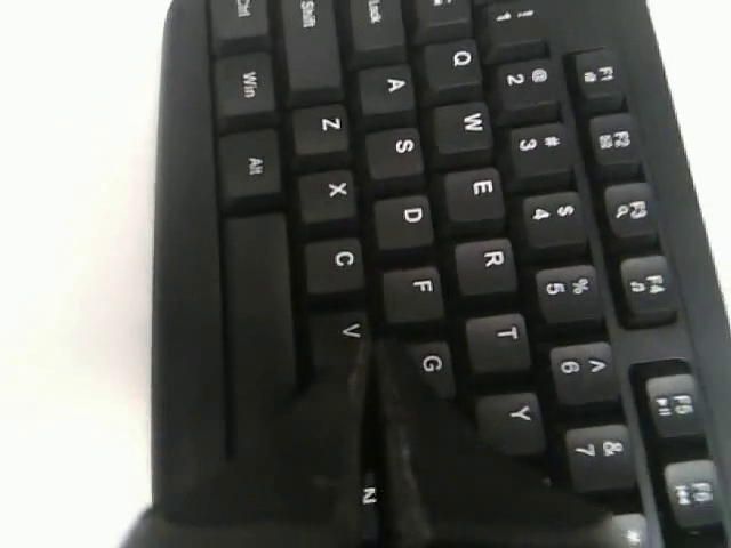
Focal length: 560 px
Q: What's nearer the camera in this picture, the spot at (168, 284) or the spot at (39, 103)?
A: That would be the spot at (168, 284).
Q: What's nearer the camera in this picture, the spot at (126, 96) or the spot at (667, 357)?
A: That would be the spot at (667, 357).
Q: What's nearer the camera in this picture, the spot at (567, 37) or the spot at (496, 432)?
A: That would be the spot at (496, 432).
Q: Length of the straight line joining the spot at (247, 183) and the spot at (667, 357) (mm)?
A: Roughly 116 millimetres.
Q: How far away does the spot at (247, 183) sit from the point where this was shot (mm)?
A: 152 millimetres from the camera.
